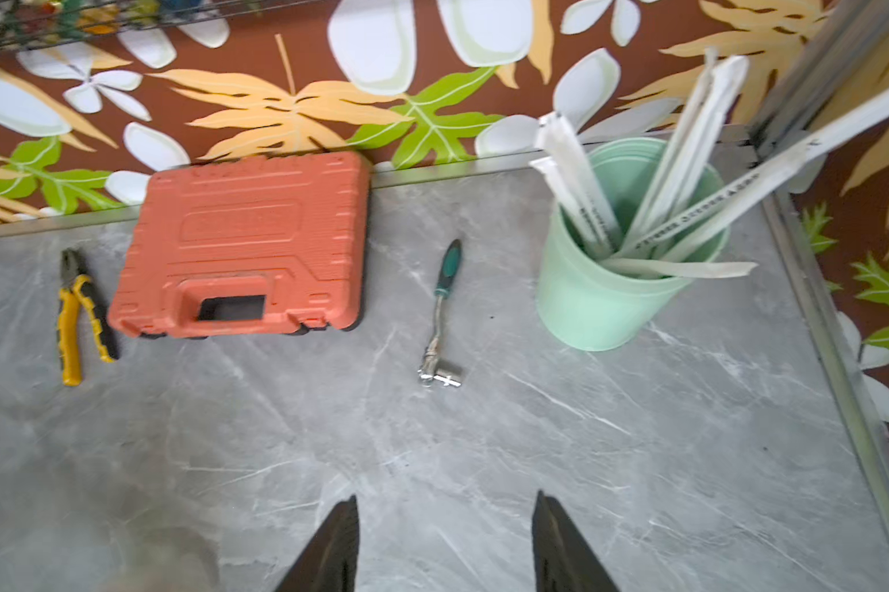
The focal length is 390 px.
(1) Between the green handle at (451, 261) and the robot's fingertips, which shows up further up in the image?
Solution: The green handle at (451, 261)
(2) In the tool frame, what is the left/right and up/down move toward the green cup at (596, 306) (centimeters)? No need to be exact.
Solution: Right: 12cm and down: 4cm
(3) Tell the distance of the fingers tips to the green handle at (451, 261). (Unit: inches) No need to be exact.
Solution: 13in
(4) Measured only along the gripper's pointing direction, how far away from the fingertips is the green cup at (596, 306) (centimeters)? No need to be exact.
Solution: 19cm
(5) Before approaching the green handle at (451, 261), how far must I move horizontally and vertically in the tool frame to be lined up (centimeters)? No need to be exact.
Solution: Right: 1cm and down: 6cm
